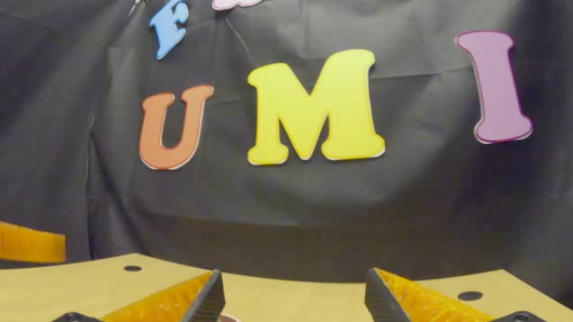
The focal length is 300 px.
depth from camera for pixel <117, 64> 113.3 centimeters
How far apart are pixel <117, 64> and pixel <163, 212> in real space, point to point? 85.0 centimeters
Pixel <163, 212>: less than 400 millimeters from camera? No
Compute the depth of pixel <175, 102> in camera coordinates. 97.1 centimeters
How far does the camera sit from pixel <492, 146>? 50.6 centimeters
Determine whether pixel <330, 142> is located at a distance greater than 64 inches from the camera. No
